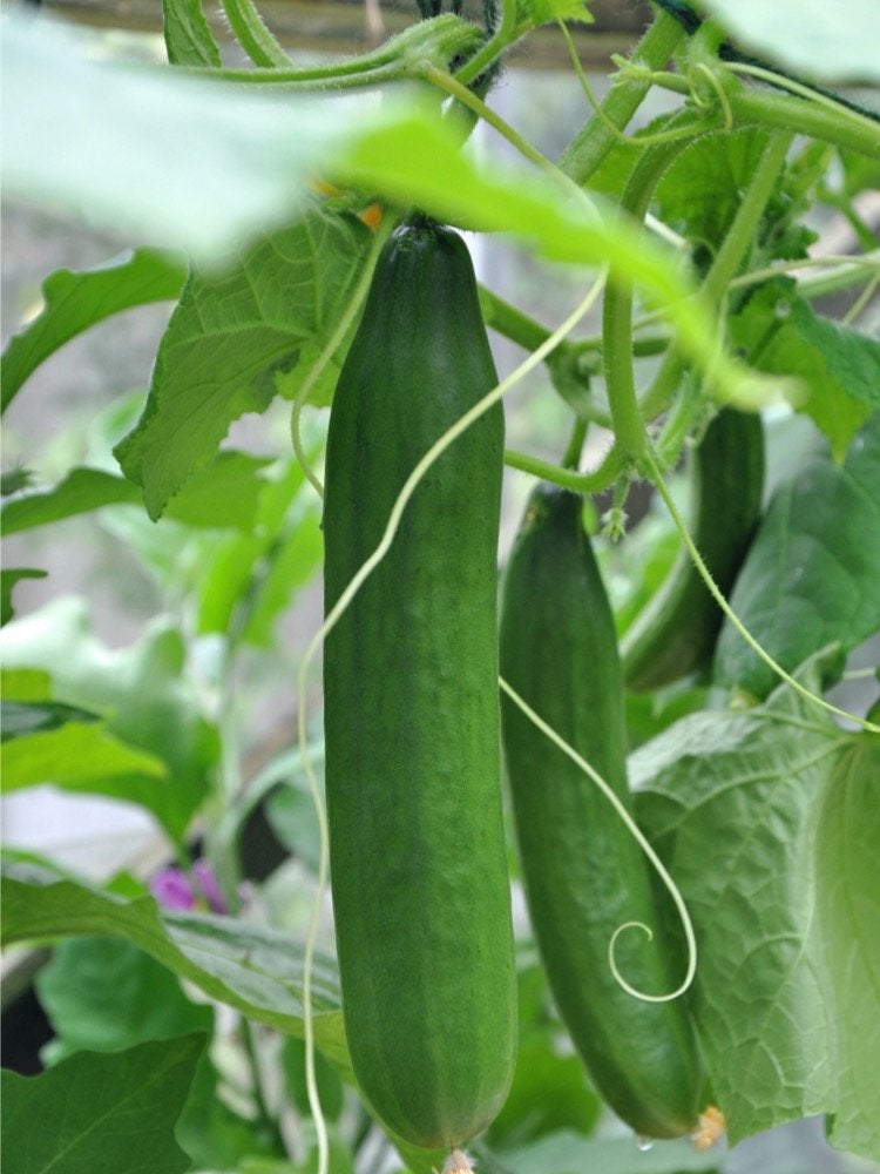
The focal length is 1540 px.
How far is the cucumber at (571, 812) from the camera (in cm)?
58.1
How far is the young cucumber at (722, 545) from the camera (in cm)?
72.9
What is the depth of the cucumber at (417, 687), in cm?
43.3
